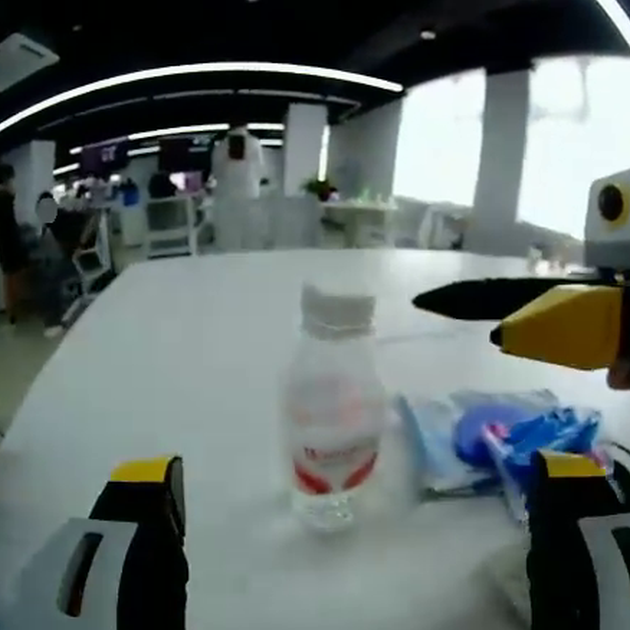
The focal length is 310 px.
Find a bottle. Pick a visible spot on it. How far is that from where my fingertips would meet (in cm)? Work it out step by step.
Where the fingertips would meet: at (341, 446), depth ≈ 12.4 cm
Bottle: at (332, 391), depth ≈ 13.4 cm
Forward = object depth − fingertip depth = 13.4 − 12.4 = 1.0 cm
Right of the fingertips ≈ -0.4 cm
Down from the fingertips ≈ -2.2 cm
Total distance = √(forward² + right² + down²) = √(1.0² + (-0.4)² + (-2.2)²) = 2.4 cm
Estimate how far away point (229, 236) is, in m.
1.17
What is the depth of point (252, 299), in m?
0.56
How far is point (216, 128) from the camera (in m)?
4.37
